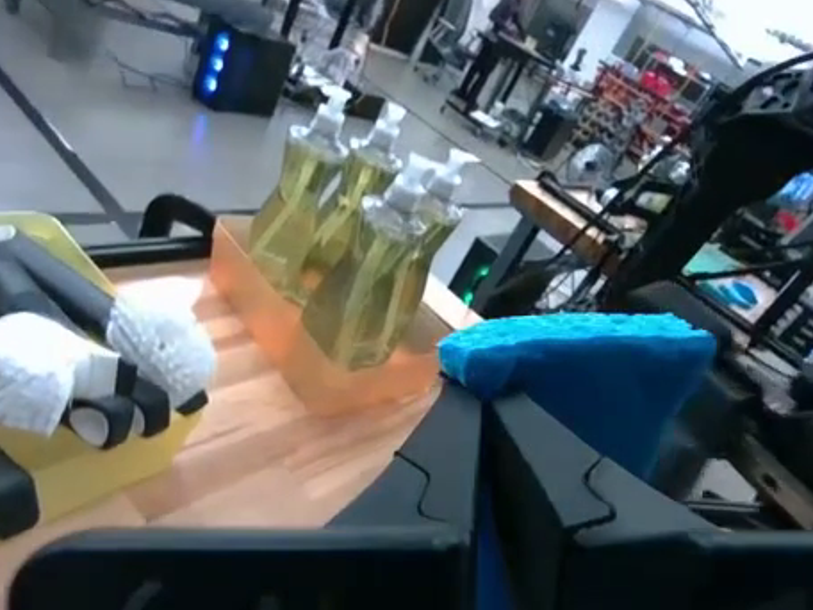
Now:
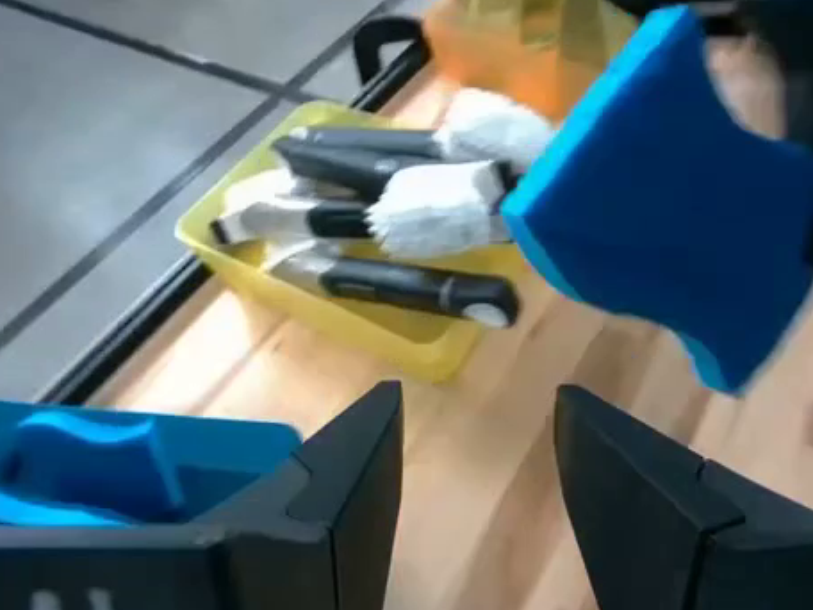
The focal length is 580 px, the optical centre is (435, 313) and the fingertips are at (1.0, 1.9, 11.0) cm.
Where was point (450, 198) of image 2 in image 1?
[37, 365]
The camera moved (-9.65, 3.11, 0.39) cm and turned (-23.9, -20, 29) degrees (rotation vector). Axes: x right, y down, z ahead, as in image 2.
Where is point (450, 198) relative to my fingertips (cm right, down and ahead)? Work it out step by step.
In image 1: (37, 365)
Lens distortion: small
With the camera's turn undone = (37, 365) rotated by (23.9, 20, -29) degrees = (288, 251)
Shift in x = 288 - 450 = -162 px
Pixels from centre = 288 - 435 = -147 px
Depth = (focal length · move right - pixels from centre · move ahead) / shift = (580 · (-9.65) - (-147) · 0.39) / (-162) = (-5597 - (-57.33)) / (-162) = -5539.67 / (-162) = 34.2 cm
Right of the camera = (x - centre x) · depth / focal length = (450 - 435) · 34.2 / 580 = 0.9 cm
Down from the camera = (y - centre y) · depth / focal length = (198 - 313) · 34.2 / 580 = -6.8 cm
From the fingertips = (right, down, depth) - fingertips = (0.9, -6.8, 34.2) - (1.0, 1.9, 11.0) = (-0.1, -8.7, 23.2) cm
Would closing now pinch that exact spot? no
